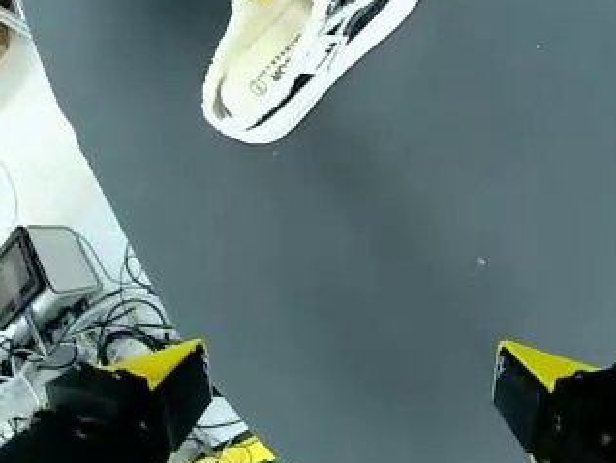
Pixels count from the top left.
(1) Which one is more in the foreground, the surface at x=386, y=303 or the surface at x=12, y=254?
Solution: surface at x=386, y=303
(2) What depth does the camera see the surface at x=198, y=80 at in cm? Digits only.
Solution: 35.7
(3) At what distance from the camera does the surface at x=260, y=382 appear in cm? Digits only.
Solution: 34.6
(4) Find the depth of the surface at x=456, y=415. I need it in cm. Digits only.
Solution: 31.6
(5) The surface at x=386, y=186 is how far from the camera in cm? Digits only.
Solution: 32.6
